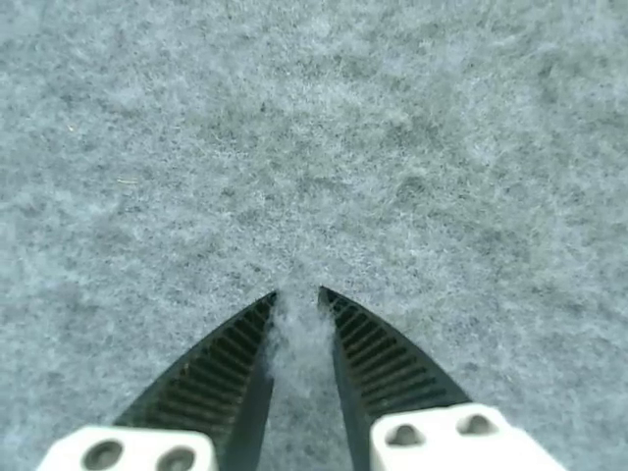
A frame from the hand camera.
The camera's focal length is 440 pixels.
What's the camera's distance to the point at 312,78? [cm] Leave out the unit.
13.9

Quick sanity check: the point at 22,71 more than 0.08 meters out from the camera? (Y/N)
Y

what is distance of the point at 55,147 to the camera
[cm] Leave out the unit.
14.1

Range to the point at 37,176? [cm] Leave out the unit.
14.0

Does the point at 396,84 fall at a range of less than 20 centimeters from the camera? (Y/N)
Y

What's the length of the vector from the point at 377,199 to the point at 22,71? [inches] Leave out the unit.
4.8

